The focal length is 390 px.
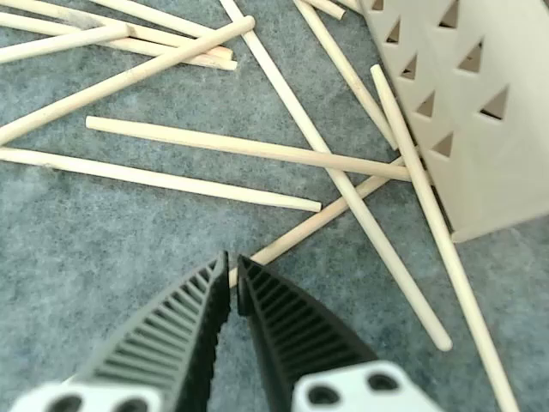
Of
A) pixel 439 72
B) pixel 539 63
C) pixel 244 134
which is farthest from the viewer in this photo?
pixel 244 134

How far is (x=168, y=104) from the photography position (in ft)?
0.58

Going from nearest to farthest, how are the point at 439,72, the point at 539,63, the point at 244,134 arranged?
the point at 539,63 < the point at 439,72 < the point at 244,134

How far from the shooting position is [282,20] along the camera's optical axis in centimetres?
19.3

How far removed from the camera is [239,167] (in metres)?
0.17

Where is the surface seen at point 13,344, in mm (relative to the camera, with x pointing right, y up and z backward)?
(-99, -52, -147)

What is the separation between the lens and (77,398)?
71mm

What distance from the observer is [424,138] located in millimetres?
153

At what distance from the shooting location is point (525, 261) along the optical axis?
0.17 m

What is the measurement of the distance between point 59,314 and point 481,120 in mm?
163

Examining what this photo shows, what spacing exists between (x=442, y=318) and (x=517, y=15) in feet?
0.37

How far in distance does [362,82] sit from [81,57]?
0.13 meters

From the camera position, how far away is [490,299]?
164mm

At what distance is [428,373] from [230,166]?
0.12 m

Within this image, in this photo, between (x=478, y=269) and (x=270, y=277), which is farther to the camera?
(x=478, y=269)

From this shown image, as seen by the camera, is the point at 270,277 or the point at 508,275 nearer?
the point at 270,277

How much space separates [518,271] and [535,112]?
0.10 meters

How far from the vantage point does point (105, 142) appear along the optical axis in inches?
6.66

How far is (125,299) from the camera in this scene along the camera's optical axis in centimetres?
15.2

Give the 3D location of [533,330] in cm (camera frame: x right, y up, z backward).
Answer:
(10.8, -5.0, -16.1)

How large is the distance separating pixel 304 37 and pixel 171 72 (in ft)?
0.22

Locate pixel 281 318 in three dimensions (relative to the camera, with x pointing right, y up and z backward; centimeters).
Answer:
(0.2, -2.8, -10.0)

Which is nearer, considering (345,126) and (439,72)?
(439,72)
